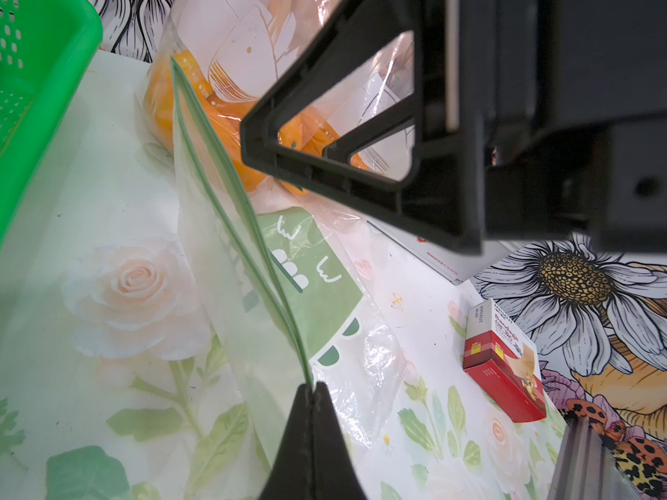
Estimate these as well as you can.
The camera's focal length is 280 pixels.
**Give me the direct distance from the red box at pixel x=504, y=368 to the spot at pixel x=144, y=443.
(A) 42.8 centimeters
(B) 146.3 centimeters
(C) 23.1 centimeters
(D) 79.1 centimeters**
(A)

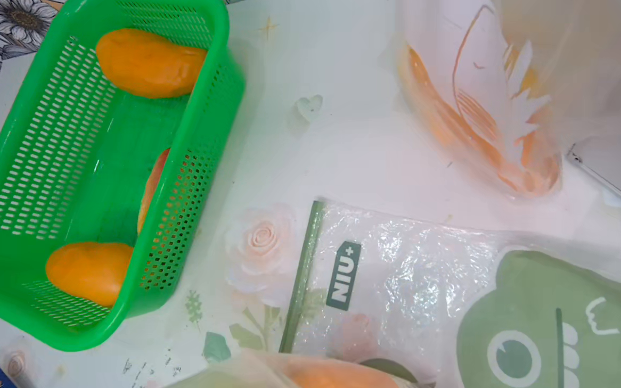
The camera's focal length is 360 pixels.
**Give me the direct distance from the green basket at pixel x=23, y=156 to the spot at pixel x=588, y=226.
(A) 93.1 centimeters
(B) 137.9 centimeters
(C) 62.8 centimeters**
(C)

